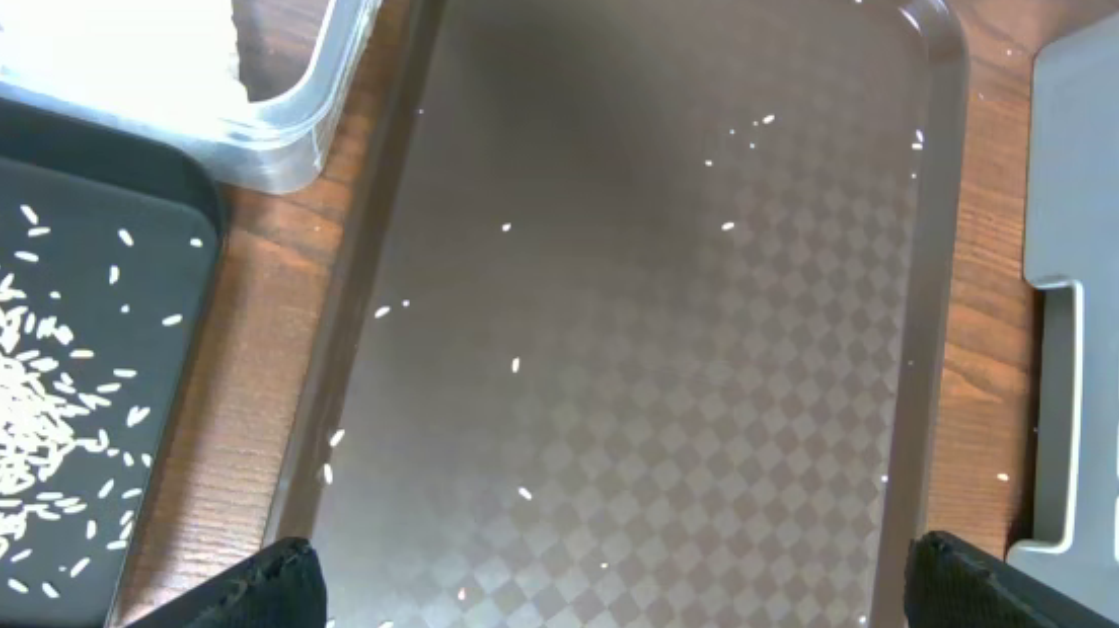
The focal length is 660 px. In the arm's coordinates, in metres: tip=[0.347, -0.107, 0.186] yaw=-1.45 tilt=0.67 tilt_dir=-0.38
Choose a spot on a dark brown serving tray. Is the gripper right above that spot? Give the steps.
Dark brown serving tray: pixel (615, 428)
Going straight down, the gripper lands at: (439, 471)
Error right in the picture ≈ 0.078 m
Error up in the picture ≈ 0.018 m
Picture right, in the arm's axes = (cos(yaw), sin(yaw)) = (cos(-1.45), sin(-1.45)) = (0.121, -0.993)
Picture up, in the arm's axes = (-sin(yaw), cos(yaw)) = (0.993, 0.121)
Move = error right × picture right + error up × picture up = 0.078 × (0.121, -0.993) + 0.018 × (0.993, 0.121) = (0.027, -0.075) m
New position = tip + move = (0.347, -0.107) + (0.027, -0.075) = (0.374, -0.182) m
Distance to move = √(0.027² + (-0.075)²) = 0.080 m
Lined up (within 0.02 m)? 0.080 ≥ 0.02, so no
